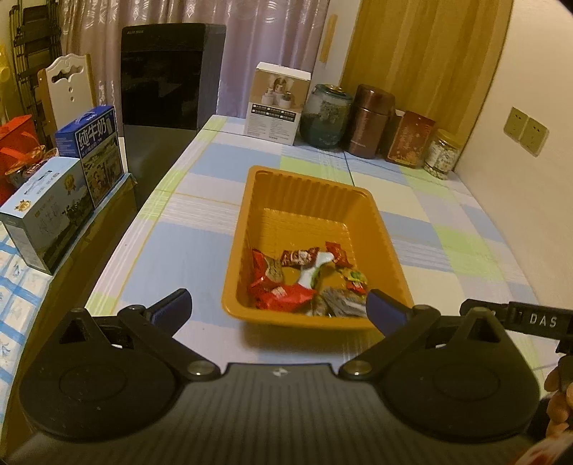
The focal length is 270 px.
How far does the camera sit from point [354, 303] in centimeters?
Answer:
26.4
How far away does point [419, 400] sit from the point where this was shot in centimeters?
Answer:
4.4
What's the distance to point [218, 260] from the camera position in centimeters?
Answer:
35.4
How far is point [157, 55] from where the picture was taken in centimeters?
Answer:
67.0
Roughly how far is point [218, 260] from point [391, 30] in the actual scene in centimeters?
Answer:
74.0
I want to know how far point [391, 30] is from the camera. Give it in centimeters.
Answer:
55.0
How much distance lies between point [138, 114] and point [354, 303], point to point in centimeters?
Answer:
93.1
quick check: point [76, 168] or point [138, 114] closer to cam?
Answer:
point [76, 168]
